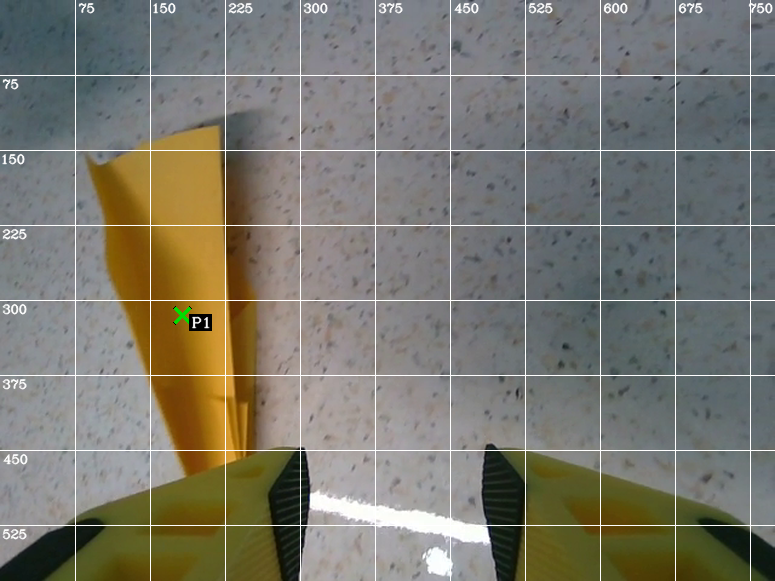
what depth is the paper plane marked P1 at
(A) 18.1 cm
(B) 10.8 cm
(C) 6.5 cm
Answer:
(A) 18.1 cm
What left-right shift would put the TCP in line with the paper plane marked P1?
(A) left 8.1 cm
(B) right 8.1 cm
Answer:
(A) left 8.1 cm
